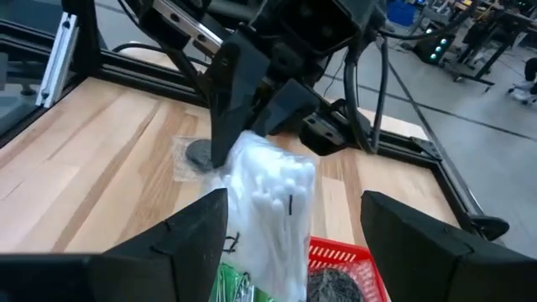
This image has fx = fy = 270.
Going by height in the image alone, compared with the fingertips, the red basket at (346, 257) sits lower.
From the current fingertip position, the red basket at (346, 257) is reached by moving 0.085 meters to the right, 0.180 meters down and 0.170 meters forward.
